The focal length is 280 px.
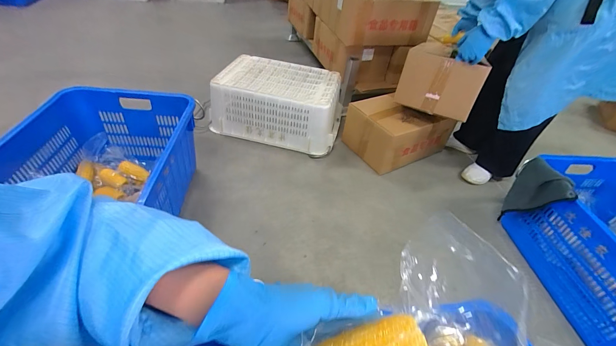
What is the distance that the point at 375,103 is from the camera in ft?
4.378

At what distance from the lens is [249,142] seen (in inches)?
53.00

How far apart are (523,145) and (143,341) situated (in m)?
1.534

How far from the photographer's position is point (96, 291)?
25.4cm

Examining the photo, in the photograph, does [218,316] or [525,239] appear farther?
[525,239]

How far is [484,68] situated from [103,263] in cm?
117.8

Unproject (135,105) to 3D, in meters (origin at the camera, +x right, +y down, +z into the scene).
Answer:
(-0.619, -0.241, 1.017)

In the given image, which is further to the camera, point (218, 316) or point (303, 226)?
point (303, 226)

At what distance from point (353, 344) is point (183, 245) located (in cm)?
17.4

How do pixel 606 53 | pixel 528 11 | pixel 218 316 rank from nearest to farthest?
pixel 218 316
pixel 528 11
pixel 606 53

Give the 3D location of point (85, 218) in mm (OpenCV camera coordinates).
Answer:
(-217, 44, 277)

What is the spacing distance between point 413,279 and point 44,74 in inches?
82.16

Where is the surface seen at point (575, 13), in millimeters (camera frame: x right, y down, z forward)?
(831, -496, 883)

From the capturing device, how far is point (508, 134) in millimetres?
1307

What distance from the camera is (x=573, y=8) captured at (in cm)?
88.0

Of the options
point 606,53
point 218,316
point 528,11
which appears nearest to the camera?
point 218,316

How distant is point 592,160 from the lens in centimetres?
99.9

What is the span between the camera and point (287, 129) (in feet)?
4.253

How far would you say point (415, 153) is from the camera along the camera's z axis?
131.5 cm

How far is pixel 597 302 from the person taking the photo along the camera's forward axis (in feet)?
2.576

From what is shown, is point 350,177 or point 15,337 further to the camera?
point 350,177

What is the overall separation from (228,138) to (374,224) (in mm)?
796

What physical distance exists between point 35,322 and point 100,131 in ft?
3.123
